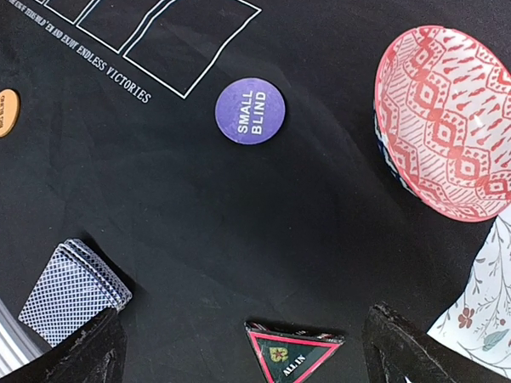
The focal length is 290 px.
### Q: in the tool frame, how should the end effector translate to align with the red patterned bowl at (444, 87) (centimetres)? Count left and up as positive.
-14.3, 7.5

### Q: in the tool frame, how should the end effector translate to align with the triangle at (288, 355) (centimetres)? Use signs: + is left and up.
-3.0, -8.9

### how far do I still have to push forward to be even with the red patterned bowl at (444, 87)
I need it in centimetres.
11.2

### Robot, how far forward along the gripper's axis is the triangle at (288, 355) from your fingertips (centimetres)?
3.7

